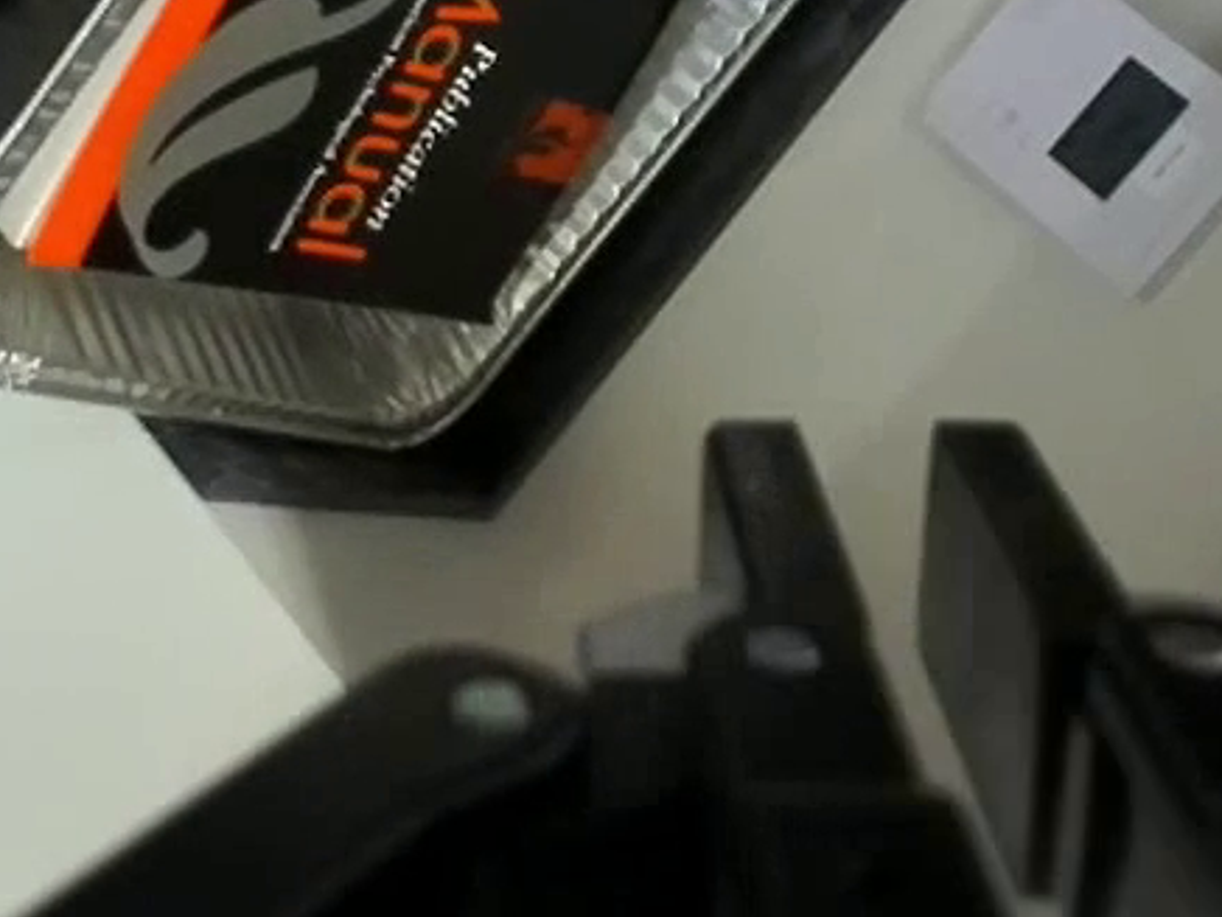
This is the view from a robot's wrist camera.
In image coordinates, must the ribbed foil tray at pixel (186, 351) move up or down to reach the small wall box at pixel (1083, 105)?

Up

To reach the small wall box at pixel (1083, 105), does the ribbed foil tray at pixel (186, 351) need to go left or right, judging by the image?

Right

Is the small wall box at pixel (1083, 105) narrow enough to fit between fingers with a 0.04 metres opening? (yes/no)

No

